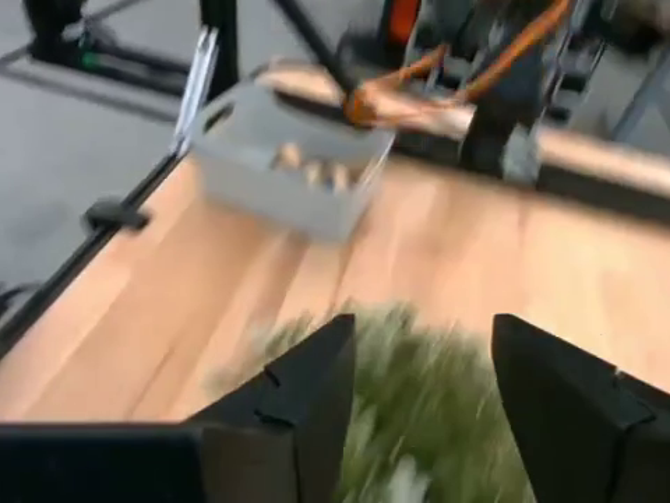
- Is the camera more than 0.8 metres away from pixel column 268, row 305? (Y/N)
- N
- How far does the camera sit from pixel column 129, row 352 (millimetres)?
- Around 385 millimetres
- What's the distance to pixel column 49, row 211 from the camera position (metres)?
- Around 1.590 metres
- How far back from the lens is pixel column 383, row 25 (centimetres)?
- Around 219.8 centimetres
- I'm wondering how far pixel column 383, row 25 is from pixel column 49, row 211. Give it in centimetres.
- Around 164.7 centimetres
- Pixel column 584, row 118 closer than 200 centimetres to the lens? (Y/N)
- N
